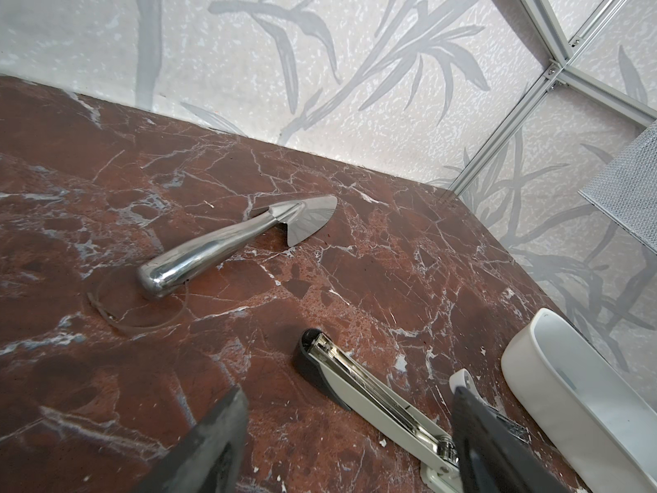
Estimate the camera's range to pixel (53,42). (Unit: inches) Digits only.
12.8
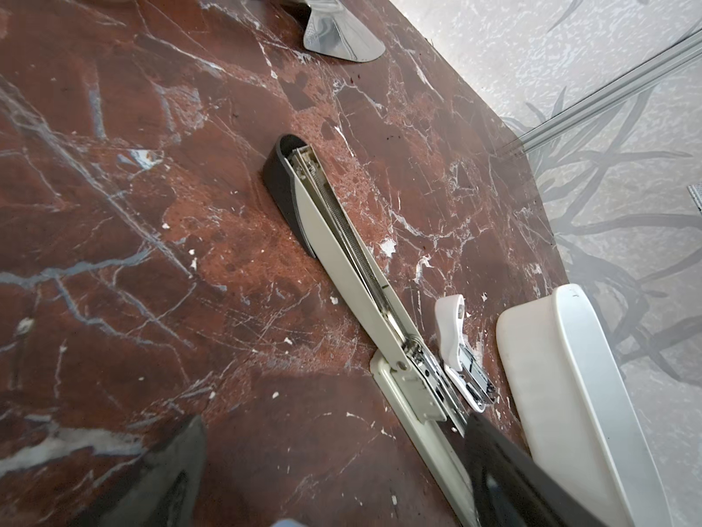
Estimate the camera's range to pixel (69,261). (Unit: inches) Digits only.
4.2
